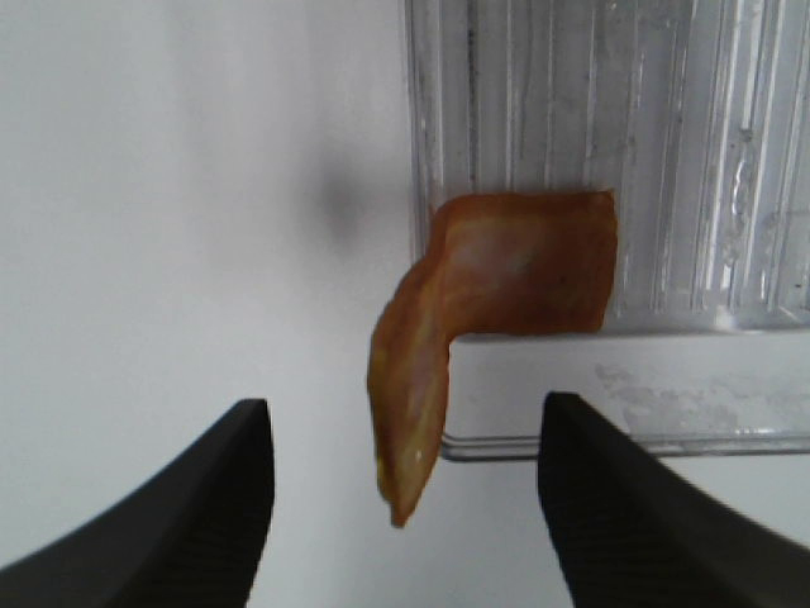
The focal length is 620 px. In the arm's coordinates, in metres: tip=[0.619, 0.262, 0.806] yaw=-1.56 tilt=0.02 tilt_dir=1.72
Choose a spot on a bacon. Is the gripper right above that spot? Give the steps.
Bacon: pixel (472, 297)
Going straight down, the gripper lands at: (402, 440)
Gap right in the image ~ 0.020 m
Gap up in the image ~ 0.002 m
Image right, in the arm's axes = (cos(yaw), sin(yaw)) = (cos(-1.56), sin(-1.56)) = (0.011, -1.000)
Image up, in the arm's axes = (-sin(yaw), cos(yaw)) = (1.000, 0.011)
Move = gap right * image right + gap up * image up = 0.020 * (0.011, -1.000) + 0.002 * (1.000, 0.011) = (0.002, -0.020) m
New position = tip + move = (0.619, 0.262) + (0.002, -0.020) = (0.621, 0.242) m
Length of the move = sqrt(0.002**2 + (-0.020)**2) = 0.02010 m
Lined up (within 0.02 m)? 0.02010 >= 0.02, so no
